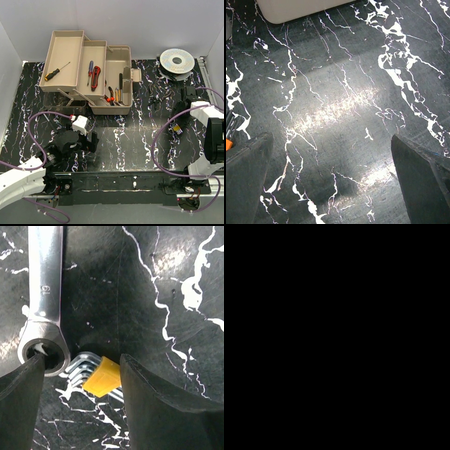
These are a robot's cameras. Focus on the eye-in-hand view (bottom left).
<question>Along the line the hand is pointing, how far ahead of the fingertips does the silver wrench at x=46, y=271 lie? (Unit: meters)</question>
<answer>Still 0.03 meters.</answer>
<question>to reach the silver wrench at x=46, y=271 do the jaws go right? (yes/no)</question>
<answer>No</answer>
